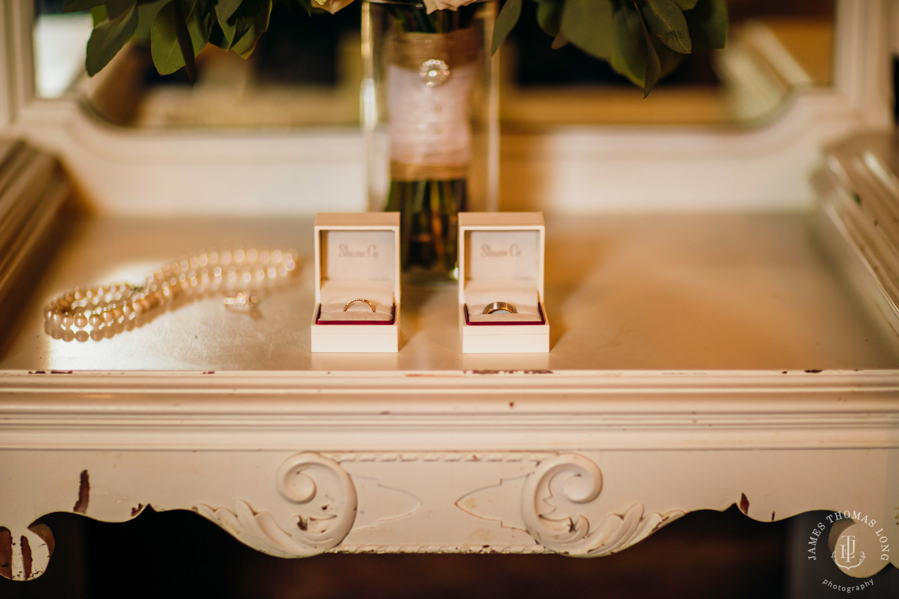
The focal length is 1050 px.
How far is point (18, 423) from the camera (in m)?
0.59
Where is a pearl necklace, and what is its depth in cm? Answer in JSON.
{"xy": [171, 287], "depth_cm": 70.3}
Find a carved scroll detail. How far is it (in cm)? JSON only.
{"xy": [312, 514], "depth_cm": 60.8}
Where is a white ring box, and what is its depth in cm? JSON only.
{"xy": [501, 279], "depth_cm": 66.1}
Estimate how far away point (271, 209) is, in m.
0.86
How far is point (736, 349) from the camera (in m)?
0.62
